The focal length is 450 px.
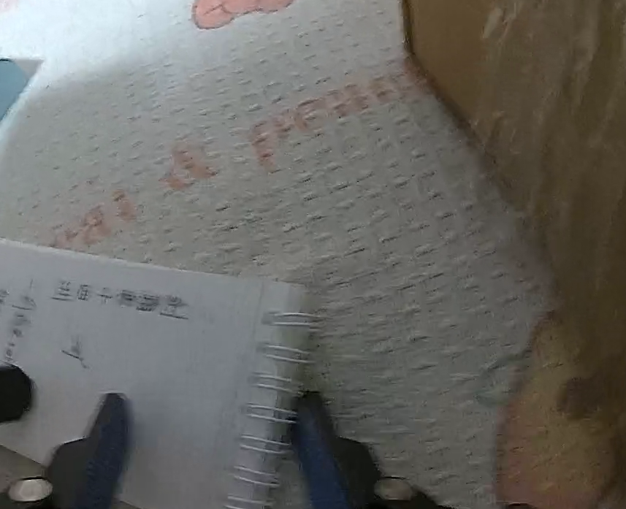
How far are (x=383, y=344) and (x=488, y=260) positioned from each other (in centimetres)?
4.0

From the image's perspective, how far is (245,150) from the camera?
151mm

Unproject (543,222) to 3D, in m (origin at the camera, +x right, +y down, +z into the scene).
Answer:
(0.069, -0.010, 0.121)

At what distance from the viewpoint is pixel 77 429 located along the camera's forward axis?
0.114 metres

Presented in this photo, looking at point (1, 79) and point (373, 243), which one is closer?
point (373, 243)

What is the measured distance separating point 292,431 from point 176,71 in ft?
0.486

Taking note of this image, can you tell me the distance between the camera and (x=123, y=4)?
0.206 metres

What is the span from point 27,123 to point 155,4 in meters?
0.091

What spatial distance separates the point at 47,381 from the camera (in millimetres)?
120

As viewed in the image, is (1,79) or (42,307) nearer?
(42,307)

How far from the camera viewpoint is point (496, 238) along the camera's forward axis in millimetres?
127

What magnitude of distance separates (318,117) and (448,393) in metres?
0.098

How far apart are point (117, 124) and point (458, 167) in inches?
5.20

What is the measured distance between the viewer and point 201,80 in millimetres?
169

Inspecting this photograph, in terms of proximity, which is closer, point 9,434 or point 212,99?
point 9,434

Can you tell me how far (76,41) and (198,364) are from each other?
0.195 m

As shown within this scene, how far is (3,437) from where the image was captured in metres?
0.115

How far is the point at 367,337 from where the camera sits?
0.399 feet

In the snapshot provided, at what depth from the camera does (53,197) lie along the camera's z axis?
6.21 inches

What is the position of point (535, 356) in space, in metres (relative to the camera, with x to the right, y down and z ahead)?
(0.064, 0.026, 0.113)

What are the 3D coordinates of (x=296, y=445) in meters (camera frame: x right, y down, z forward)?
(-0.002, 0.048, 0.107)
